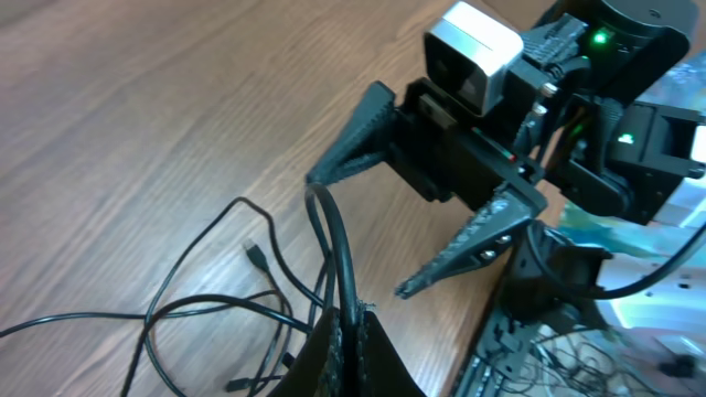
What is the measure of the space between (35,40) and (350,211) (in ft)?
1.542

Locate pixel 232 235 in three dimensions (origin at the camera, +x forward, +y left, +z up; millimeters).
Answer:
(451, 153, -46)

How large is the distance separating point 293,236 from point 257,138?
0.495ft

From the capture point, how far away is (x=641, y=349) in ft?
4.720

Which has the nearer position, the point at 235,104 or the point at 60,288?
the point at 60,288

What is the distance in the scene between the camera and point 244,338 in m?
0.415

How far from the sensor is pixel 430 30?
0.172m

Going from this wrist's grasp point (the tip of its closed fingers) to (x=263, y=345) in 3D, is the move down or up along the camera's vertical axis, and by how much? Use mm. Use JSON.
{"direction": "down", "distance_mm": 138}

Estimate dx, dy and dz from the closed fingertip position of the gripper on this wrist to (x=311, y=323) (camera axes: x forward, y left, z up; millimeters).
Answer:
(348, 52, -121)

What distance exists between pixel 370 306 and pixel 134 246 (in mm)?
296

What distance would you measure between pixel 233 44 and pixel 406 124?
0.415 meters

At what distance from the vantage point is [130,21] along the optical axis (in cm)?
51.4

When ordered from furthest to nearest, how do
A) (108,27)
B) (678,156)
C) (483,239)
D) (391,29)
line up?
(391,29), (108,27), (678,156), (483,239)

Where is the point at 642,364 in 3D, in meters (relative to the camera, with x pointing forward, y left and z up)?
(1.406, -1.143, -0.656)

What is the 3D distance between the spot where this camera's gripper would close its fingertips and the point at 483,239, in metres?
0.114

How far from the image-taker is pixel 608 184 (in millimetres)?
237

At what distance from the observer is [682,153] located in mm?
232

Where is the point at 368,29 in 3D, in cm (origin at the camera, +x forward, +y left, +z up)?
(64.9, -2.7, 30.8)

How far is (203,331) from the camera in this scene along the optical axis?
405 millimetres

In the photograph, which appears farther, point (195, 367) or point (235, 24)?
point (235, 24)

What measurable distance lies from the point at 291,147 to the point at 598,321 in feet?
1.404

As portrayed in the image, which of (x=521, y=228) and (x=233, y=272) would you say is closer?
(x=521, y=228)

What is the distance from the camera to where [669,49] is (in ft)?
0.621

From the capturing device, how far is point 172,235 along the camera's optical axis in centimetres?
43.1

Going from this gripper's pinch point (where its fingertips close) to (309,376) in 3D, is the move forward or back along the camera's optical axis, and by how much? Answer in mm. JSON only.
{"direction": "back", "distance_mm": 35}

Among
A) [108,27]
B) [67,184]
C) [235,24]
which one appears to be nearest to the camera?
[67,184]

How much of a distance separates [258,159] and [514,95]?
0.386 metres
